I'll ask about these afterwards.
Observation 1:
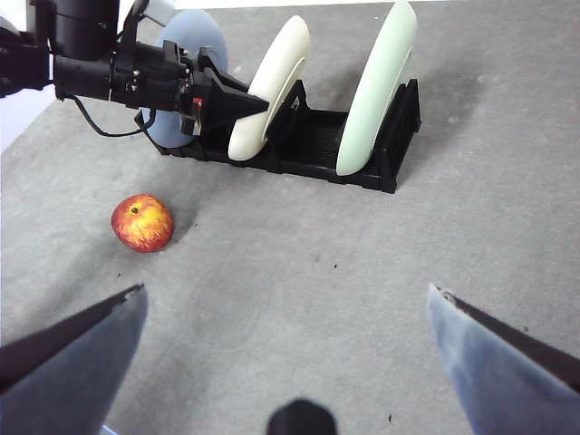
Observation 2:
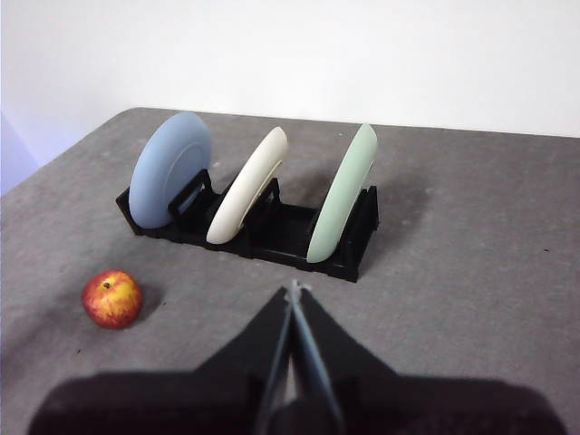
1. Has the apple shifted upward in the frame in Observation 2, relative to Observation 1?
no
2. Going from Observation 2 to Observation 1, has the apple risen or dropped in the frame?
risen
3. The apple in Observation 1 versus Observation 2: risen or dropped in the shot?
risen
